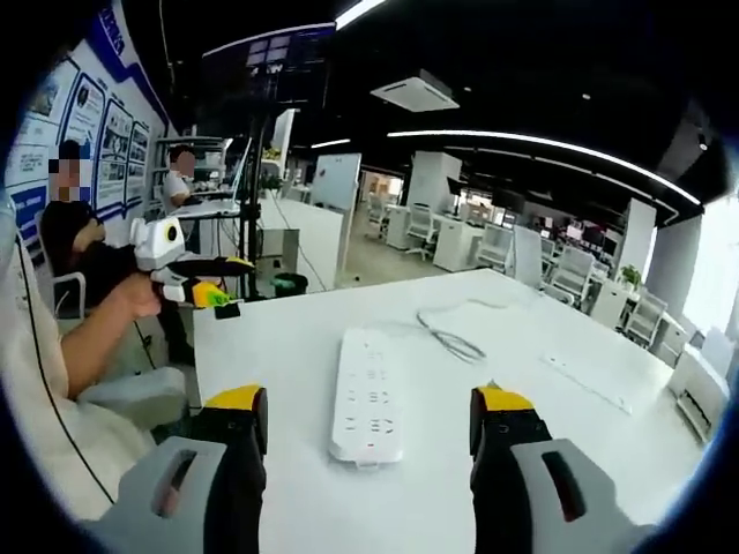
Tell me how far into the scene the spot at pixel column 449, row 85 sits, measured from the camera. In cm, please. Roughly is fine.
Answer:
Approximately 230 centimeters.
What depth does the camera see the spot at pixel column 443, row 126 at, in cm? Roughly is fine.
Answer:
Approximately 383 centimeters.
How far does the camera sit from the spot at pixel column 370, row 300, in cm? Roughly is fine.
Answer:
Approximately 57 centimeters.
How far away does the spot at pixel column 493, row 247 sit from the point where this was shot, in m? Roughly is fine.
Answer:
Approximately 3.30 meters.
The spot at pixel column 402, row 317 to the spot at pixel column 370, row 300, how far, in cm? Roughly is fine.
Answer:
Approximately 9 centimeters.
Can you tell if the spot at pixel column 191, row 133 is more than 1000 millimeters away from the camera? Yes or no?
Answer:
Yes.
